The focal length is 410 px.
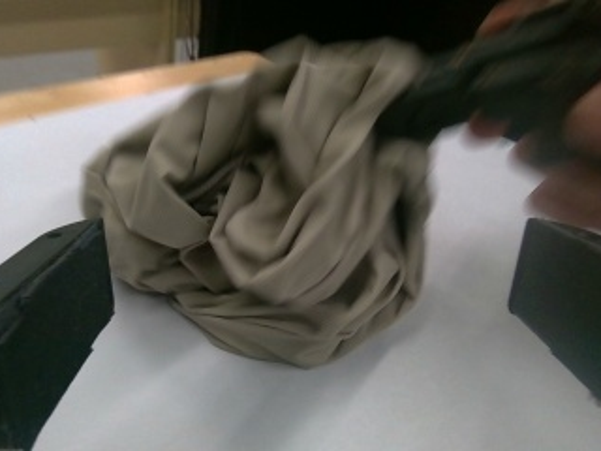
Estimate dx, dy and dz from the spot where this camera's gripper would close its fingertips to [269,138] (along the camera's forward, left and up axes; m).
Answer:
(0.038, 0.012, 0.039)

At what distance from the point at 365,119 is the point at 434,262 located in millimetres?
156

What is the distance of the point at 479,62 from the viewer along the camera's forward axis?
0.16m

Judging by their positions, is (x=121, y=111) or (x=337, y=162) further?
(x=121, y=111)

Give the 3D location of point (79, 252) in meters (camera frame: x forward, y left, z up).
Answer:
(0.072, 0.041, -0.005)

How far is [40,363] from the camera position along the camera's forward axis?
0.06 metres

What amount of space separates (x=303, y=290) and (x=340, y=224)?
0.088 feet

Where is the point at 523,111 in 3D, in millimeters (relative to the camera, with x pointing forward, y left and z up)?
(157, -82, 42)

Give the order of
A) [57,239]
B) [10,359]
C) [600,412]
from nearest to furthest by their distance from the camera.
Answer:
1. [10,359]
2. [57,239]
3. [600,412]

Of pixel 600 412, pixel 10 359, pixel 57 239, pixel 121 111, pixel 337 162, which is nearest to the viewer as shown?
pixel 10 359

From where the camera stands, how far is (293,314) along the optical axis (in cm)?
17.2

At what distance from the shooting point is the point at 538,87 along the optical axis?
0.496 feet

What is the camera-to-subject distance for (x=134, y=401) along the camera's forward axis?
159 mm

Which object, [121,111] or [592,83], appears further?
[121,111]

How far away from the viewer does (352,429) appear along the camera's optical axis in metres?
0.17

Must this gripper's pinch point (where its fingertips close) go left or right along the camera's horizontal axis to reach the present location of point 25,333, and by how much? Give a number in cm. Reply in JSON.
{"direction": "left", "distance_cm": 4.1}

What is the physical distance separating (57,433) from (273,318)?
0.09 metres

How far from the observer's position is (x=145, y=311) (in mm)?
193

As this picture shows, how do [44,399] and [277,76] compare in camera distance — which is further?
[277,76]

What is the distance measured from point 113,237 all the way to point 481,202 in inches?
11.91

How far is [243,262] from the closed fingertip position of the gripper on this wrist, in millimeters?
23

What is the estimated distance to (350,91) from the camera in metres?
0.15

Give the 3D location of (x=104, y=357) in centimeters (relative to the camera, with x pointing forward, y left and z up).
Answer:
(16.9, 8.5, -5.7)

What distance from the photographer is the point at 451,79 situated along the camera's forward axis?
0.16m

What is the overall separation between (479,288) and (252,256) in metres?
0.20

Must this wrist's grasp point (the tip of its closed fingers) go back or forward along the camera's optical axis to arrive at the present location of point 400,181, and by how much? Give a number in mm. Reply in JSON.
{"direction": "forward", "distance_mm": 47}

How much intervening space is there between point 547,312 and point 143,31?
1.79 meters
